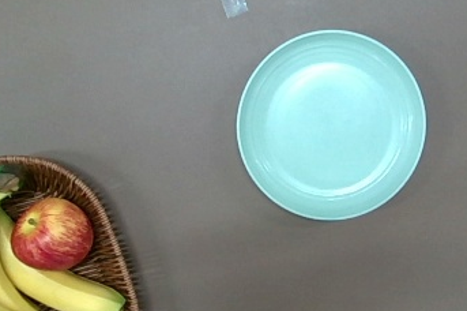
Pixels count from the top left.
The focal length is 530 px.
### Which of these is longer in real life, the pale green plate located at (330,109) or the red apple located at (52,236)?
the pale green plate

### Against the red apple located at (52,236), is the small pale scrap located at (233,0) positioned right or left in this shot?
right

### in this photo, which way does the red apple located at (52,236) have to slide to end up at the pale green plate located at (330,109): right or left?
right

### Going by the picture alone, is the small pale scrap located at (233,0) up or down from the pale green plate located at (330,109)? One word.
up

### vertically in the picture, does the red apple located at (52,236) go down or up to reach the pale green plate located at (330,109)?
up

